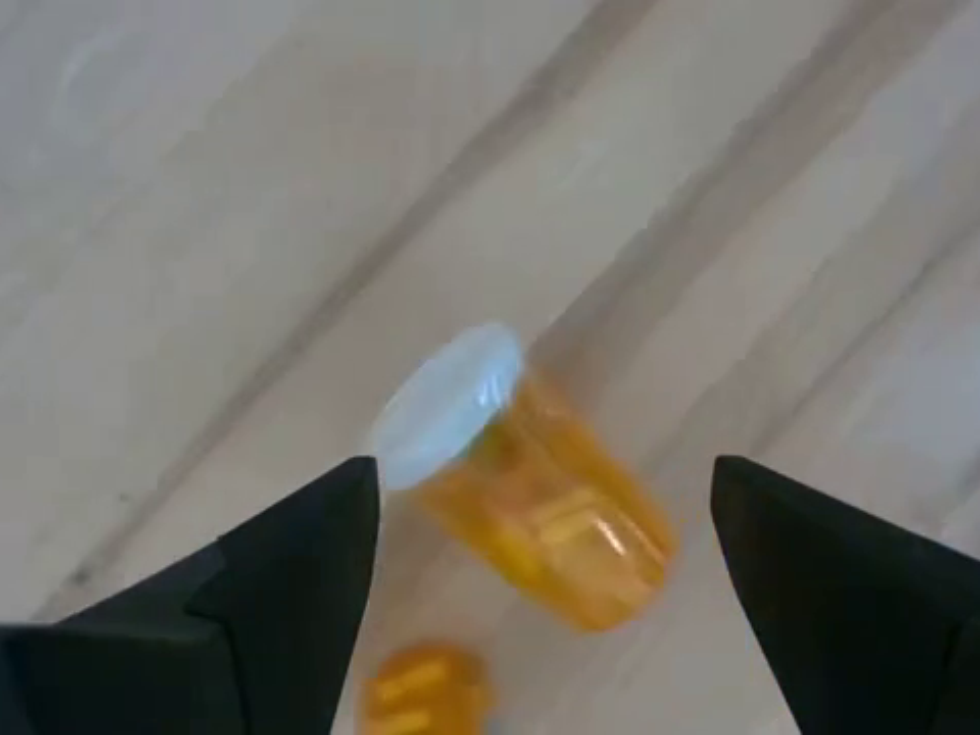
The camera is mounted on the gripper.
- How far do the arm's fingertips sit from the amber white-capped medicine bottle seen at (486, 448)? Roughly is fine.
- 28mm
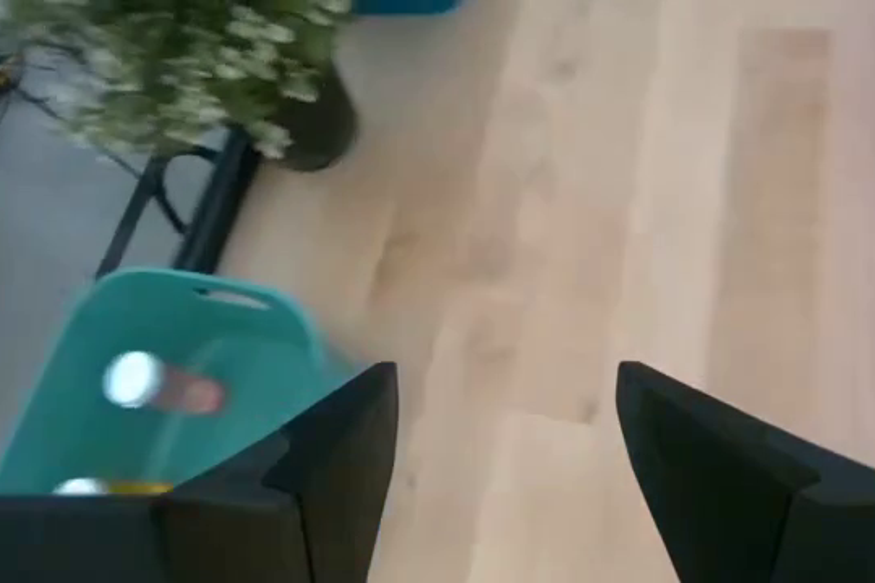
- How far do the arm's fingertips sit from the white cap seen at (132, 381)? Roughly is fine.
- 226mm
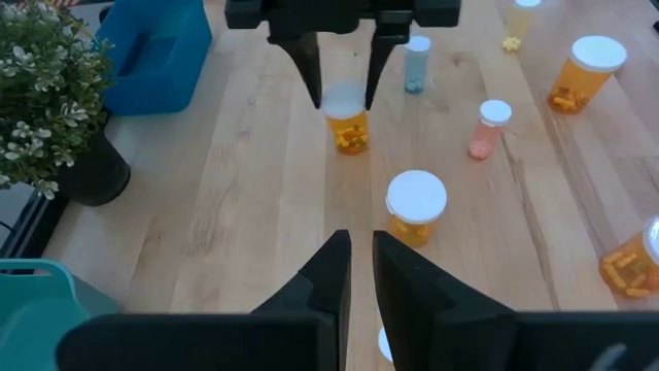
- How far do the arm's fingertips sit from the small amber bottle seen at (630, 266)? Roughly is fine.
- 251mm
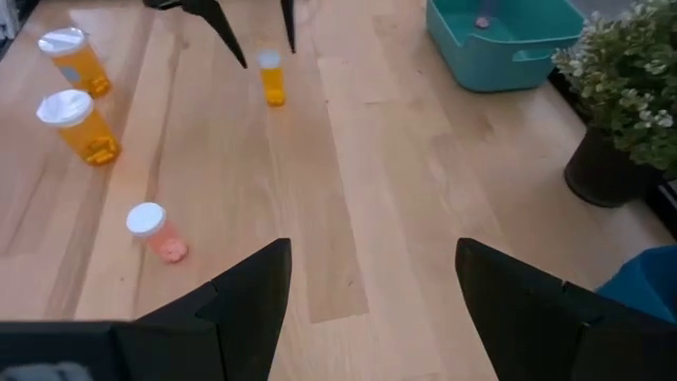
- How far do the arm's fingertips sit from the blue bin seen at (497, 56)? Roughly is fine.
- 358mm
